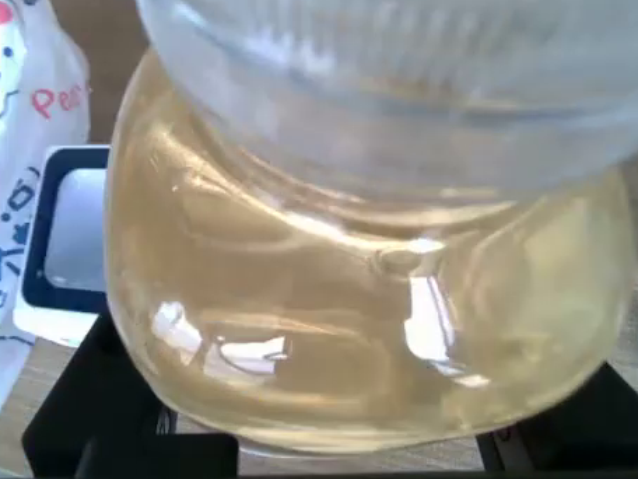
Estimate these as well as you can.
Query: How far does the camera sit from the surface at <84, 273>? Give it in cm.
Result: 21.8cm
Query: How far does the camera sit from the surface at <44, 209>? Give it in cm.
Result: 22.4cm
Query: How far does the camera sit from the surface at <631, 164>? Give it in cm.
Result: 26.4cm
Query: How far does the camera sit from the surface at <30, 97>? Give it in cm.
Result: 21.4cm
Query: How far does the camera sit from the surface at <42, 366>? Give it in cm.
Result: 26.2cm
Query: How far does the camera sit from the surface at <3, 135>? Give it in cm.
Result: 20.5cm
